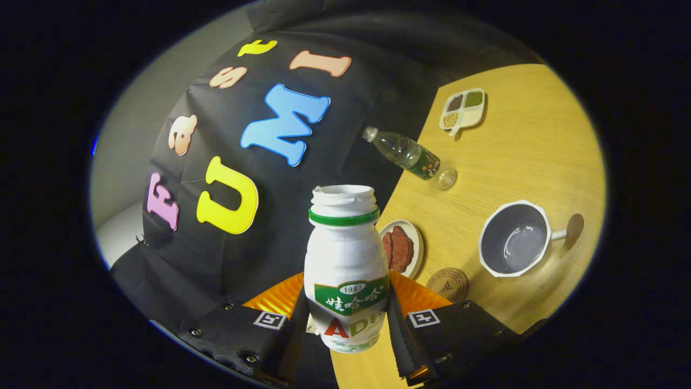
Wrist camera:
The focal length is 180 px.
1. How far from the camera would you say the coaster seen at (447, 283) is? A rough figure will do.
It's about 23cm away.
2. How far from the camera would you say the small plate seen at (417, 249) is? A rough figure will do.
It's about 34cm away.
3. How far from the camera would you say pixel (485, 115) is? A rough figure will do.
It's about 28cm away.
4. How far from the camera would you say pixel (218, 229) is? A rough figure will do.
It's about 62cm away.
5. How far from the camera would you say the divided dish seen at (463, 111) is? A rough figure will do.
It's about 36cm away.
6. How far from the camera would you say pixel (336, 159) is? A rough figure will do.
It's about 64cm away.
